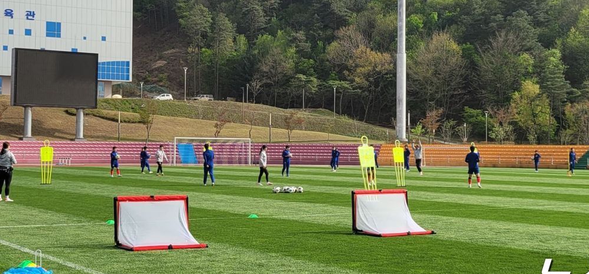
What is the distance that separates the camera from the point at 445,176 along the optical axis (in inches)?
1647

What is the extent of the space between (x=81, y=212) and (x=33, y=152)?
47.8 metres

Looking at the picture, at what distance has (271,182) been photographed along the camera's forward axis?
34644 millimetres

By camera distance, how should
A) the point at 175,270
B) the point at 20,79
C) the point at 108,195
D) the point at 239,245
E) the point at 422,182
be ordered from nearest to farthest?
the point at 175,270 → the point at 239,245 → the point at 108,195 → the point at 422,182 → the point at 20,79

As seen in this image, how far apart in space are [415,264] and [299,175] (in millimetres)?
30929

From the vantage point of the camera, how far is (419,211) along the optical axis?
66.8 ft

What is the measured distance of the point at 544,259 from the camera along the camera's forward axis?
12.1 meters

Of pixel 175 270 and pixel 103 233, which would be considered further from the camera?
pixel 103 233

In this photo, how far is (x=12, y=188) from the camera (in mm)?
29351

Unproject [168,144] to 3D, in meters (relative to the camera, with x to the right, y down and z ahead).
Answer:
(-11.34, 0.67, 71.73)

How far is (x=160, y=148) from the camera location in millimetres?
41788

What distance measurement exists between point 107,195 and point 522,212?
43.4 ft

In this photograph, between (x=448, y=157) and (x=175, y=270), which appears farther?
(x=448, y=157)

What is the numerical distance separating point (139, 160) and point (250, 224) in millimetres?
51319

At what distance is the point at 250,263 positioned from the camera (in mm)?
11722

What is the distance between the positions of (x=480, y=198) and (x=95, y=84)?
47681mm

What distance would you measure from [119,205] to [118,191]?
50.9ft

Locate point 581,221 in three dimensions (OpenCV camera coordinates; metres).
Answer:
(6.36, 1.87, 17.87)

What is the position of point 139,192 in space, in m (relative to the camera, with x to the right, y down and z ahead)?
(-5.39, 1.94, 27.74)

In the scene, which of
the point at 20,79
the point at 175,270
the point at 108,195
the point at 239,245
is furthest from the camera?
the point at 20,79

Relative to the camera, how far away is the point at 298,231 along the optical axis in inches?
626

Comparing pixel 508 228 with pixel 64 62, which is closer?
pixel 508 228

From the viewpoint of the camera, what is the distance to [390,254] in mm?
12612
